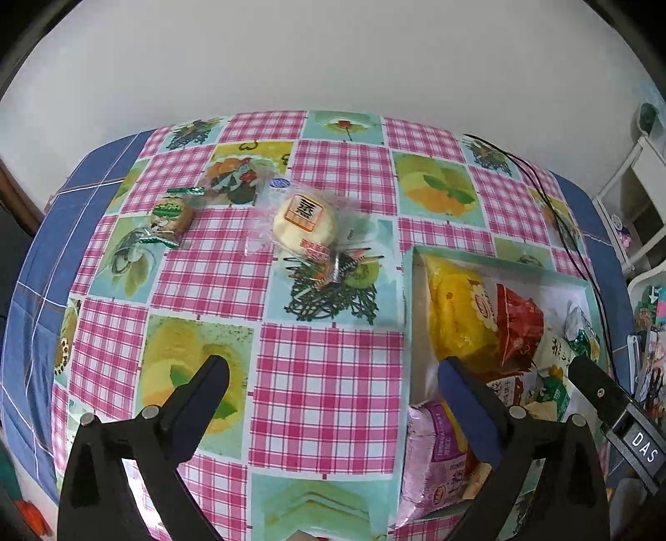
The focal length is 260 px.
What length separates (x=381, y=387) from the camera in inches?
7.59

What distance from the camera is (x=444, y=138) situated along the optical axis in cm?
33.1

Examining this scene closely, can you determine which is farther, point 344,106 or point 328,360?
point 344,106

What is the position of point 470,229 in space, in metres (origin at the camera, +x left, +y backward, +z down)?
(-0.163, -0.262, -0.066)

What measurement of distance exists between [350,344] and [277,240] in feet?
0.349

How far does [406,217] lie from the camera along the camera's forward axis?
261 millimetres

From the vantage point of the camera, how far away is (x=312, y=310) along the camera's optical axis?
21.8 centimetres

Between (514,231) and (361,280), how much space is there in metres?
0.226

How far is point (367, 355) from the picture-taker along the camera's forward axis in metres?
0.203

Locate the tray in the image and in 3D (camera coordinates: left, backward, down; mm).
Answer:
(412, 291), at (-63, -195, 4)

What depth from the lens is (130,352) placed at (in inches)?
7.41

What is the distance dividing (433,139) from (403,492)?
43.2cm

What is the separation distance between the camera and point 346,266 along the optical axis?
23.7cm

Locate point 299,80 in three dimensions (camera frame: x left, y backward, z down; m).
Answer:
(0.050, -0.297, -0.317)

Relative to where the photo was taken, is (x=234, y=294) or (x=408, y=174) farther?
(x=408, y=174)

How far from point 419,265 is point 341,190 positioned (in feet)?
0.407

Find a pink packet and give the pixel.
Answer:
(433,458)

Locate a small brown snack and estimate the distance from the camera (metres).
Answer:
(170, 214), 0.230 metres

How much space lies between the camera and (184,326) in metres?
0.204

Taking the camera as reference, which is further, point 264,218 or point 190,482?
point 264,218
